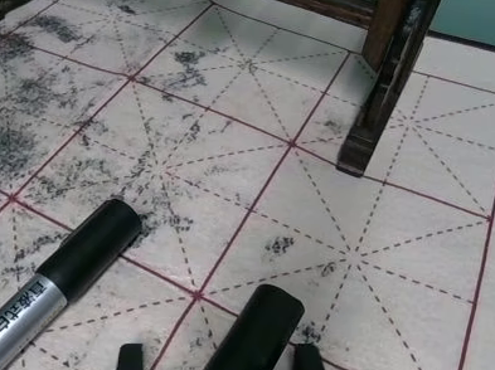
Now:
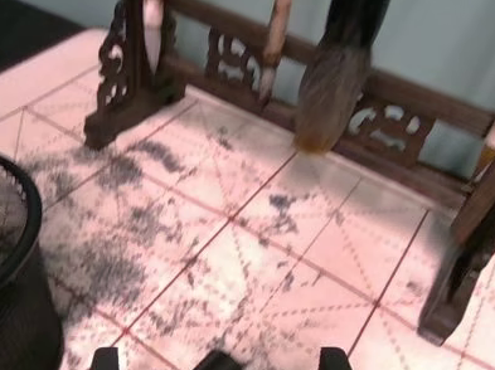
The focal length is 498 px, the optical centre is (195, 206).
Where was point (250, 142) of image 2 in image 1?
[154, 5]
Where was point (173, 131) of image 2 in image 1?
[69, 3]
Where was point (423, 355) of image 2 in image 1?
[342, 188]
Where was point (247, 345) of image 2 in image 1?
[148, 197]
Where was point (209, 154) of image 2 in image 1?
[109, 20]
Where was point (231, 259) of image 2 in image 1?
[131, 117]
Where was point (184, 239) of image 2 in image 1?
[79, 103]
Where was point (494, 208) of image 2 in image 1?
[403, 11]
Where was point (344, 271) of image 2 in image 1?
[256, 116]
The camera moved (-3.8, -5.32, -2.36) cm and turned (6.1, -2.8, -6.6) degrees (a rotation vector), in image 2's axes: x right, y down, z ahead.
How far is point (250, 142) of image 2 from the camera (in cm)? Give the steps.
Same point in image 1: (154, 5)
Lens distortion: small
With the camera's turn undone = (154, 5) rotated by (-6.1, 2.8, 6.6) degrees = (199, 63)
Disparity in y = 63 - 142 = -79 px
Pixels from centre = 63 - 206 = -143 px
Depth = (focal length * move down - pixels from centre * move ahead) / disparity = (498 * (-5.32) - (-143) * (-2.36)) / (-79) = (-2649.36 - 337.48) / (-79) = -2986.84 / (-79) = 37.8 cm
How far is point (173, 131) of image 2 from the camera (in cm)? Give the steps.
Same point in image 1: (69, 3)
Lens distortion: small
With the camera's turn undone = (69, 3) rotated by (-6.1, 2.8, 6.6) degrees = (119, 53)
Disparity in y = 53 - 131 = -78 px
Pixels from centre = 53 - 206 = -153 px
Depth = (focal length * move down - pixels from centre * move ahead) / disparity = (498 * (-5.32) - (-153) * (-2.36)) / (-78) = (-2649.36 - 361.08) / (-78) = -3010.44 / (-78) = 38.6 cm
